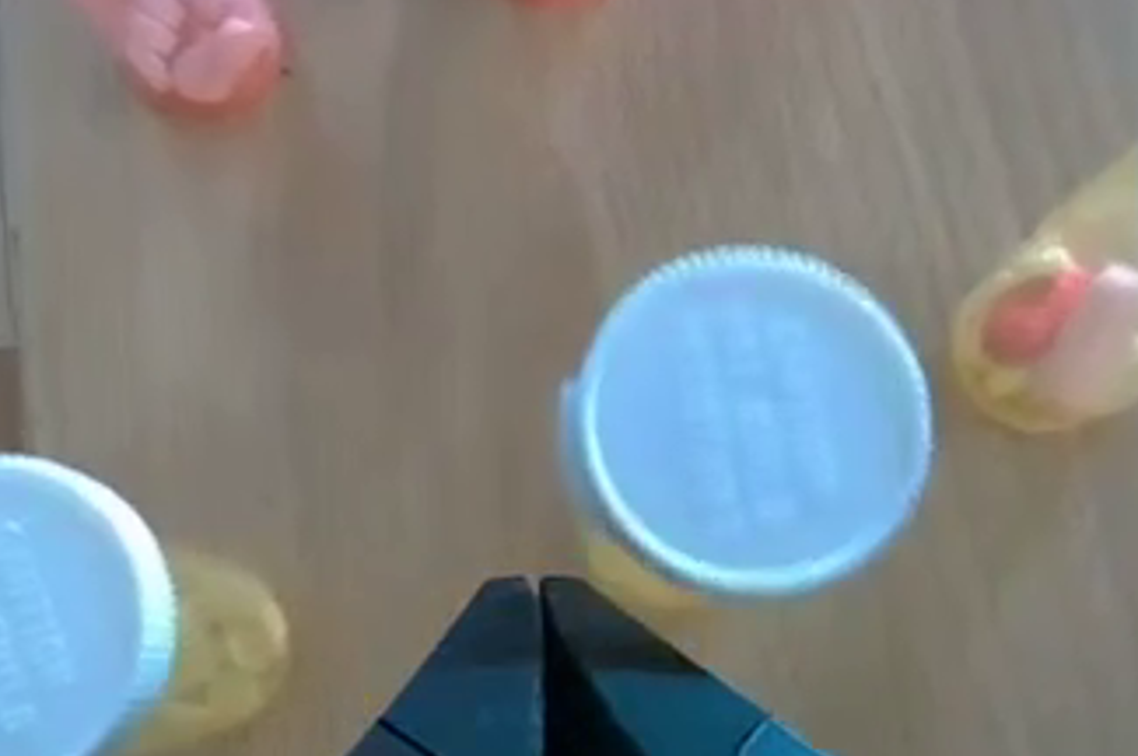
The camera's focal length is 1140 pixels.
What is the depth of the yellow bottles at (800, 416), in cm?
8.4
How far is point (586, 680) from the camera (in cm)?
8.2
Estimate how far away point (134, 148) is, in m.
0.163
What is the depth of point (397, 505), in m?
0.149
